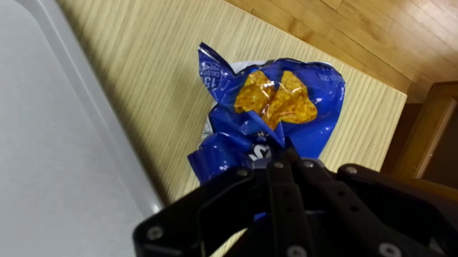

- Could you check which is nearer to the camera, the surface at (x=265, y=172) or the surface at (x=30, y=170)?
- The closer one is the surface at (x=265, y=172).
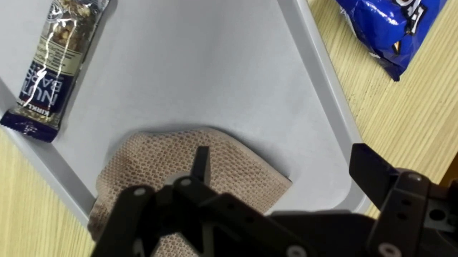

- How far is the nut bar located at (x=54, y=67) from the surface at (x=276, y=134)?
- roughly 22.0 centimetres
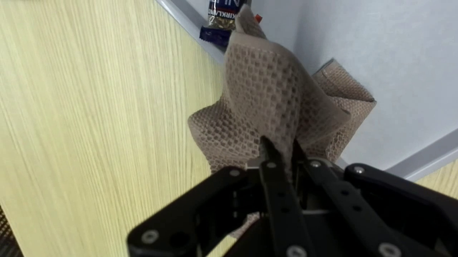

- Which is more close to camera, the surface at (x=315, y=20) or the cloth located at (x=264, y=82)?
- Looks like the cloth located at (x=264, y=82).
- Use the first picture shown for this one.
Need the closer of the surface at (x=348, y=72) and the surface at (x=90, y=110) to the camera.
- The surface at (x=90, y=110), by the look of it.
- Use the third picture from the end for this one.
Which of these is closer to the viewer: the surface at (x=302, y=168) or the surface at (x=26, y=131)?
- The surface at (x=302, y=168) is closer to the camera.
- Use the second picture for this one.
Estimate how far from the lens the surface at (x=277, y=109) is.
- Estimated at 27.3 centimetres.
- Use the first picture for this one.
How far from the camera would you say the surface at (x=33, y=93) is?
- It's roughly 18.9 centimetres from the lens.
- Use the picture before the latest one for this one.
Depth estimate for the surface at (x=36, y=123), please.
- Roughly 24.7 centimetres from the viewpoint.
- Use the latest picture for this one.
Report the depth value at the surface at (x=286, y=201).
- Looks like 9.1 centimetres.
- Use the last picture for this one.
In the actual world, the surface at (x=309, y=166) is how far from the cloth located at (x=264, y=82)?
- That's roughly 5.5 centimetres.
